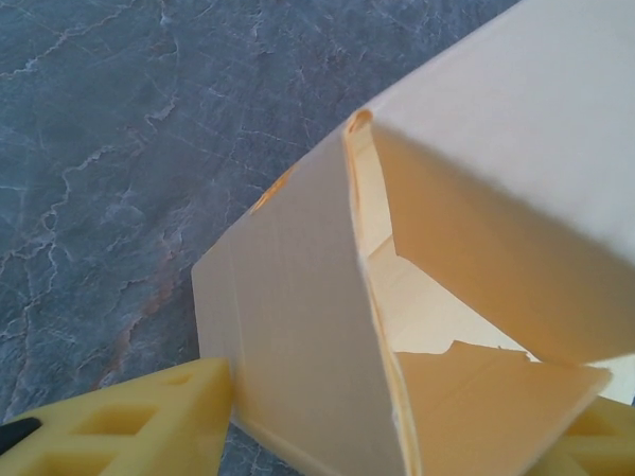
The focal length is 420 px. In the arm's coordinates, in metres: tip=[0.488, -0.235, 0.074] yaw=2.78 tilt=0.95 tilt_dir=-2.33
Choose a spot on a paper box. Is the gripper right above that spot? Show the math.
Paper box: pixel (302, 300)
Spot straight below the gripper: (261, 384)
Offset right in the image: about -0.017 m, ignoring height (the point only appears right of the landing spot because of the viewpoint)
Offset up in the image: about 0.012 m
Image right, in the arm's axes = (cos(yaw), sin(yaw)) = (cos(2.78), sin(2.78)) = (-0.935, 0.354)
Image up, in the arm's axes = (-sin(yaw), cos(yaw)) = (-0.354, -0.935)
Move = offset right * image right + offset up * image up = -0.017 * (-0.935, 0.354) + 0.012 * (-0.354, -0.935) = (0.012, -0.017) m
Goal = tip + move = (0.488, -0.235) + (0.012, -0.017) = (0.500, -0.252) m
Distance to move = sqrt(0.012^2 + (-0.017)^2) = 0.021 m
Lined up (within 0.02 m)? 0.021 >= 0.02, so no
